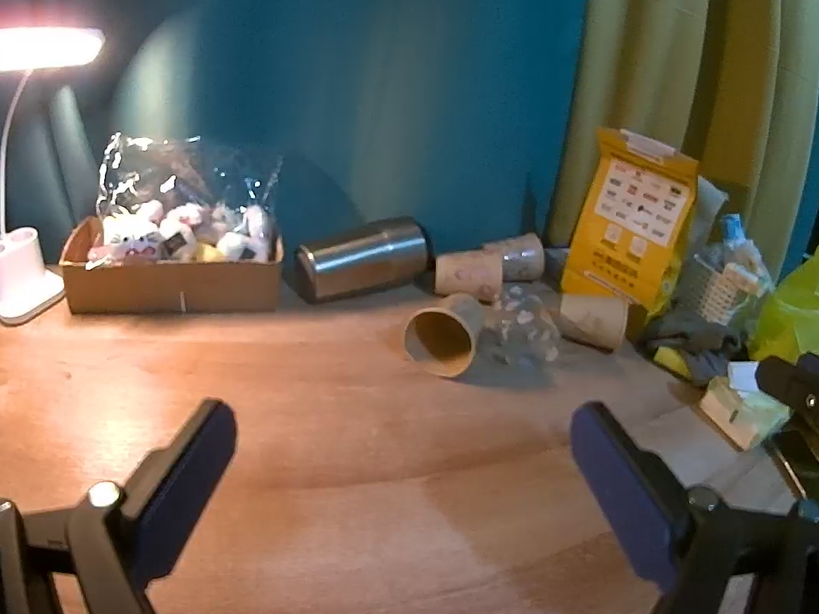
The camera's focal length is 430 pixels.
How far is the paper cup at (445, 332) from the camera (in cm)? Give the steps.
Physical span ~ 7.6 cm
Edge pixels: (407, 321), (478, 342)
Span in pixels = sqrt((478 - 407)**2 + (342 - 321)**2) = 74 px
Distance = focal length * physical span / span in pixels = 430 * 7.6 / 74 = 44.2 cm
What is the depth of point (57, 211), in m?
0.406
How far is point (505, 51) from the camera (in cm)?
50.4
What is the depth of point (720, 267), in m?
0.482
